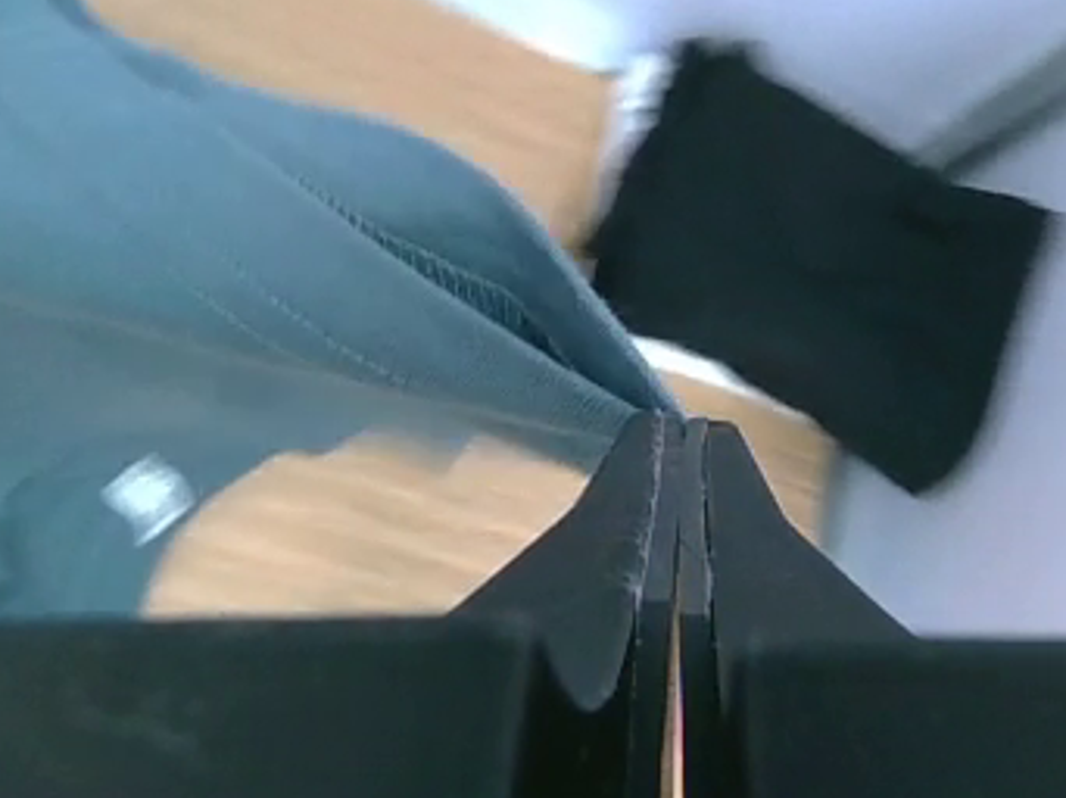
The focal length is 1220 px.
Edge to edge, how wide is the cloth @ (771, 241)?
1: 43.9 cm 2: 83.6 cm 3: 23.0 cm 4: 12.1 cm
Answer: 3: 23.0 cm
